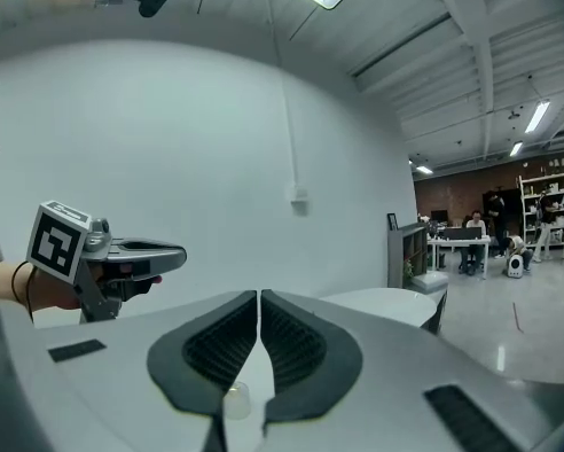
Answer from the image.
Q1. Is point (x=195, y=116) nearer the camera than point (x=377, y=114), or is it the reverse?
A1. point (x=195, y=116)

Q2. Which is more close to camera, point (x=276, y=70) or point (x=326, y=70)?
A2. point (x=276, y=70)

Q3. distance camera point (x=323, y=240)
Use cm.
A3. around 101.7 cm

Q4. Can you estimate how far point (x=400, y=225) is from point (x=276, y=70), in cm?
A4. around 178.0 cm

Q5. Is point (x=408, y=137) at less than 500 cm from the camera? Yes or no?
A5. yes

Q6. How far off is point (x=400, y=225) from whoever took this picture, in cm?
A6. around 166.9 cm

